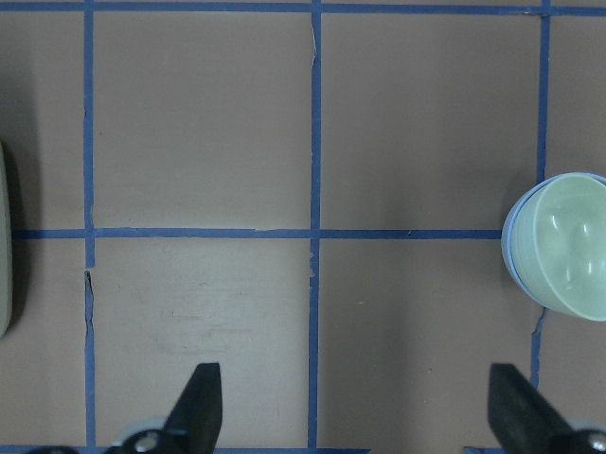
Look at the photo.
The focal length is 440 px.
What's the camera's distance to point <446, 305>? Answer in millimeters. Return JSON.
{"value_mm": 474}
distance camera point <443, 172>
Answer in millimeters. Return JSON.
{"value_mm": 468}
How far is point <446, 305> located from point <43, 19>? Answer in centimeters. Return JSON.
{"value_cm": 52.8}
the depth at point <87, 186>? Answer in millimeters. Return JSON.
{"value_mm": 471}
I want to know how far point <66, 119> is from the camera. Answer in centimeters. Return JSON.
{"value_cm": 46.8}
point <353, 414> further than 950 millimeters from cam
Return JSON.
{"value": false}
